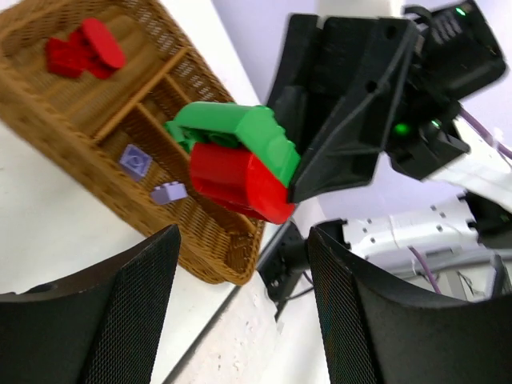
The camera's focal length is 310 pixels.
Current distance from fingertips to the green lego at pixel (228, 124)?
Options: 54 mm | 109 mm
54 mm

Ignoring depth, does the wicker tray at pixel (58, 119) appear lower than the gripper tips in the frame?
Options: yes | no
no

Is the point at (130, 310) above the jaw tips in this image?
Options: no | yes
no

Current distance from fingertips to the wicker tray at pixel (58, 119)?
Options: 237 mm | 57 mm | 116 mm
237 mm

